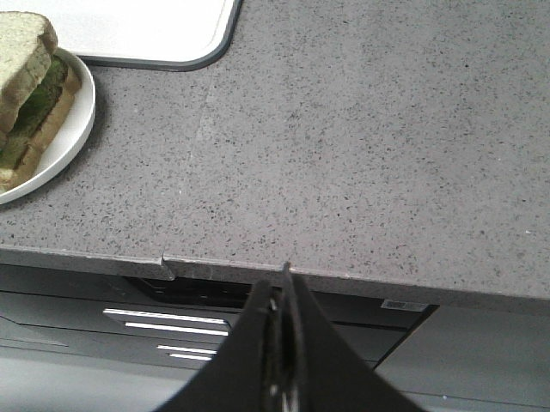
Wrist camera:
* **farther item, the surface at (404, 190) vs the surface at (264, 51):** the surface at (264, 51)
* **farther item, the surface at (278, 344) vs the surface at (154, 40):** the surface at (154, 40)
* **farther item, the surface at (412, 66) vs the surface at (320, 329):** the surface at (412, 66)
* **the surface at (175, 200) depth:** 34 cm
